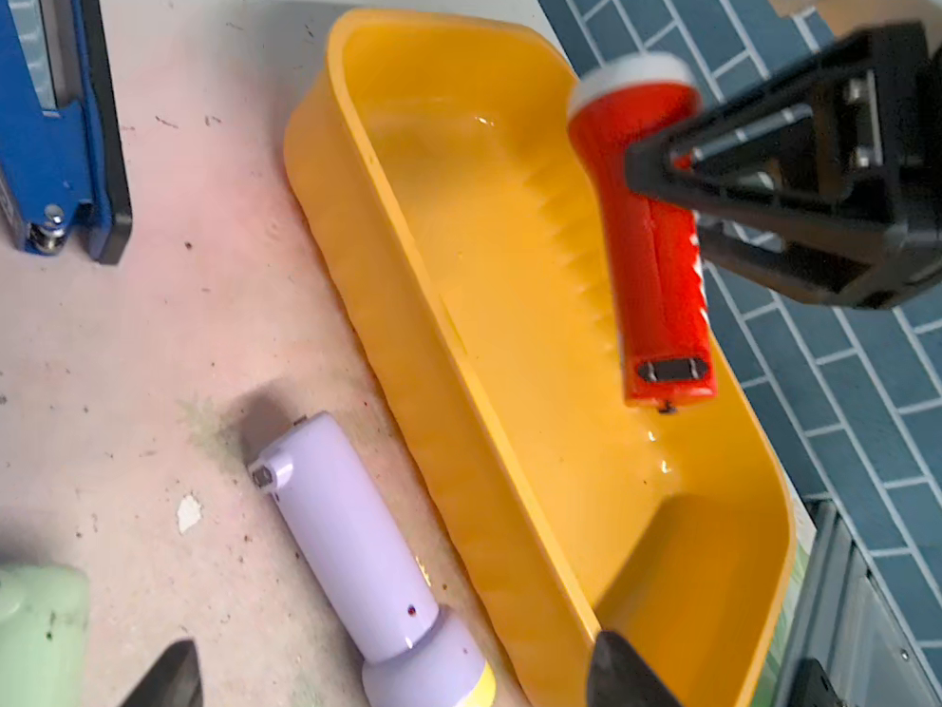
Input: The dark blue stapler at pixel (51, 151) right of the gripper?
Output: No.
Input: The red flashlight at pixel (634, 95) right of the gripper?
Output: Yes.
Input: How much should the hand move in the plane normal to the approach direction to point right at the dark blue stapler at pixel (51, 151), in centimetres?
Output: Left by 12.0 centimetres / up by 2.5 centimetres.
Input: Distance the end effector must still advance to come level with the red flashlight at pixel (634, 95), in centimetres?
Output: Approx. 15.9 centimetres.
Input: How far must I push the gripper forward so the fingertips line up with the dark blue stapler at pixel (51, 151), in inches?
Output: Approx. 6.1 inches.
